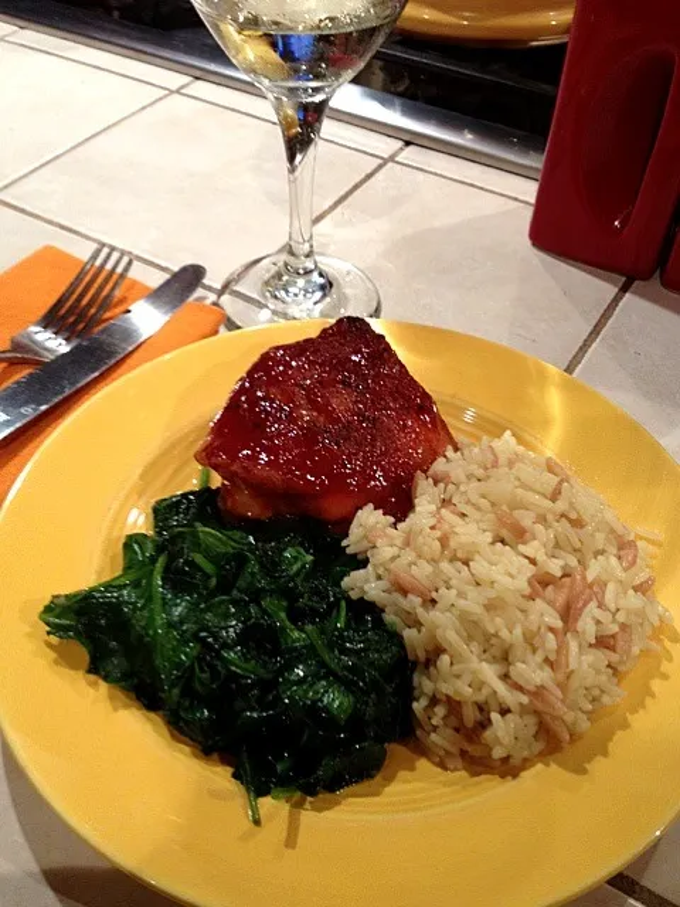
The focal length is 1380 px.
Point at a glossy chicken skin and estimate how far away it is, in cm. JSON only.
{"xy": [325, 431], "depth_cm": 49.6}
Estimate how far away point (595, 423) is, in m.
0.522
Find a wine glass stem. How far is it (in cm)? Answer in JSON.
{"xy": [301, 176], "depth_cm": 62.2}
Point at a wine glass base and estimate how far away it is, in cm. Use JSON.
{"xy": [269, 309], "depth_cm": 63.2}
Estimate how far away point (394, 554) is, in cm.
46.3
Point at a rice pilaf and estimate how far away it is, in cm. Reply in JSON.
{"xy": [506, 603], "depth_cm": 45.1}
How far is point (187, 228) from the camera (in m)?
0.695
